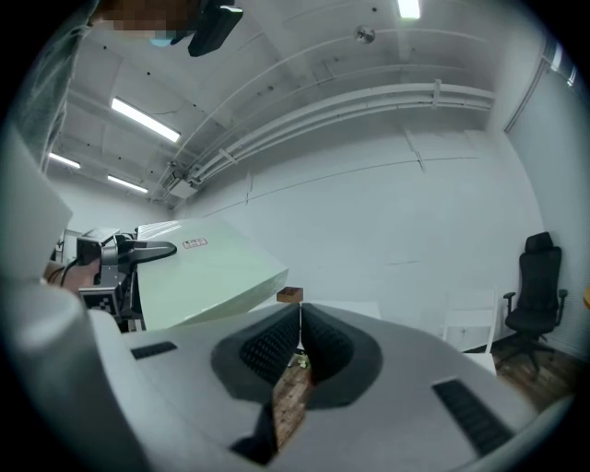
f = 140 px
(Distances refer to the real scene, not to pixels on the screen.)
the point at (x=322, y=155) ↔ the point at (x=394, y=191) distance: 0.98 m
the point at (x=417, y=277) distance from the point at (x=225, y=205): 2.87 m
closer to camera (the point at (x=417, y=277) vs the point at (x=268, y=129)): The point at (x=417, y=277)
distance from the point at (x=196, y=159) to the point at (x=268, y=129): 1.98 m
front-most of the point at (x=394, y=191), the point at (x=196, y=159): The point at (x=394, y=191)
front-most of the point at (x=322, y=155), the point at (x=225, y=205): The point at (x=322, y=155)
